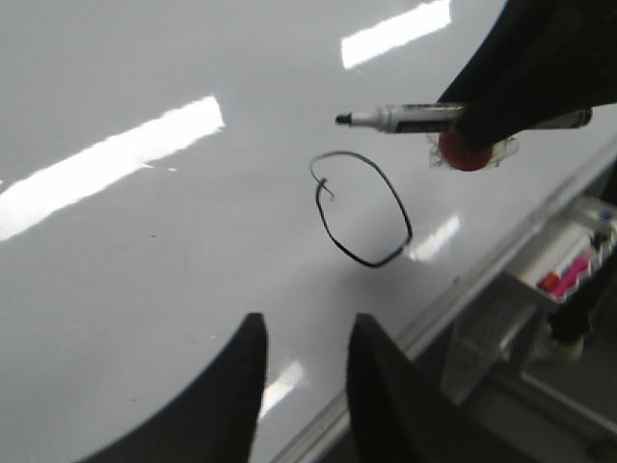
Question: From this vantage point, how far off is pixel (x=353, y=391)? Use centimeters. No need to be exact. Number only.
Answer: 11

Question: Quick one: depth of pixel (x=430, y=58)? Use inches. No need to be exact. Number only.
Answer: 18

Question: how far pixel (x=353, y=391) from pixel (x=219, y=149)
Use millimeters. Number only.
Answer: 240

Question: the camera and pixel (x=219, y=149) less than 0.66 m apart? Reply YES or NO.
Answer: YES

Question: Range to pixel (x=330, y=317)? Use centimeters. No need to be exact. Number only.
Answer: 31

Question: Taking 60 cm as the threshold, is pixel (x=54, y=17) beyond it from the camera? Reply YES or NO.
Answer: NO

